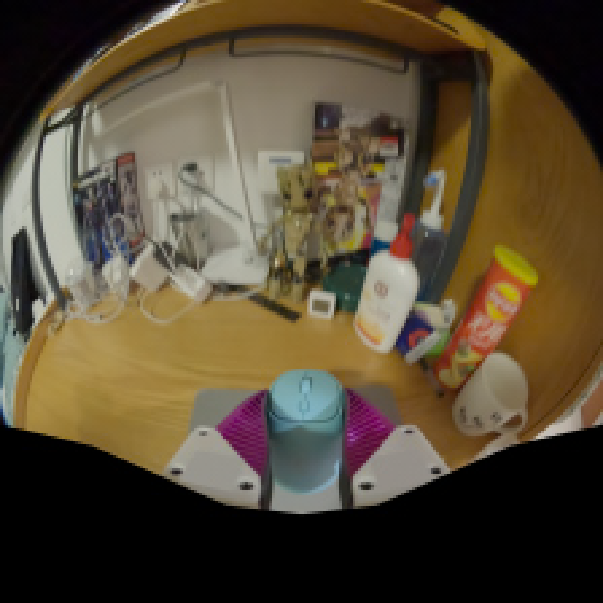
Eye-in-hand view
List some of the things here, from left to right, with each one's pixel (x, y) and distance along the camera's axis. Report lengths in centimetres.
1. white power adapter: [146, 270], 39.2 cm
2. white power adapter: [187, 281], 41.0 cm
3. white desk lamp: [243, 265], 48.1 cm
4. brown figurine: [297, 184], 35.5 cm
5. small white digital clock: [321, 305], 39.3 cm
6. white bottle with red cap: [391, 286], 27.5 cm
7. blue small box: [418, 337], 33.4 cm
8. clear pump bottle: [429, 238], 34.7 cm

